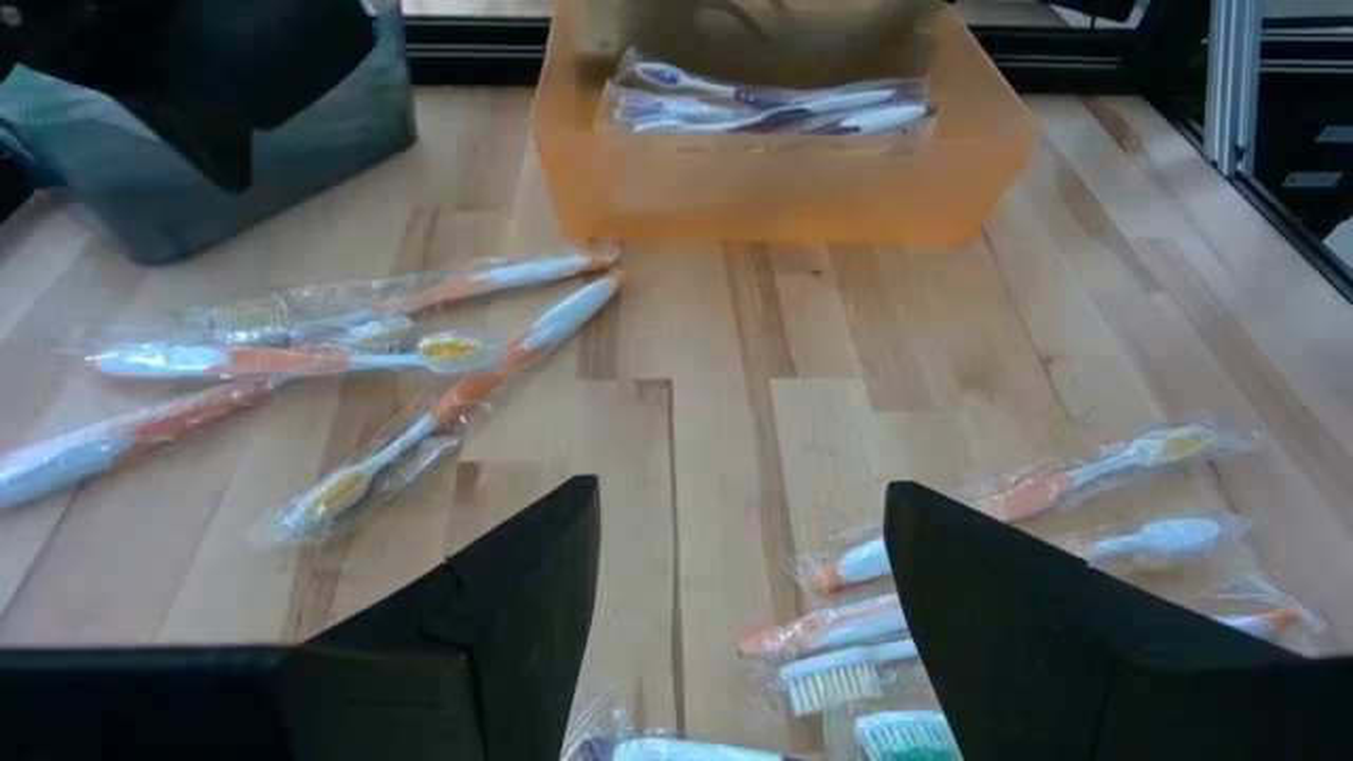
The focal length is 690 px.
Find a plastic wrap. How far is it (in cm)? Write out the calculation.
Pixel: (660, 98)
Endpoints: (608, 91), (925, 95)
Span in the image = √((925 − 608)² + (95 − 91)²) = 317 px
Real span ≈ 19.7 cm
Distance from the camera = focal length × real span / span in the image = 690 × 19.7 / 317 = 42.9 cm
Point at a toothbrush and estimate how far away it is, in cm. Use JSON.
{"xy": [335, 495], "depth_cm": 24.9}
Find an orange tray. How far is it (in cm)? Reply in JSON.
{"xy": [791, 189], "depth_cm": 35.1}
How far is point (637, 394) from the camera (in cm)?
30.3
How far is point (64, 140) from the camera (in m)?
0.31
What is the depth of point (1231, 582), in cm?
25.0
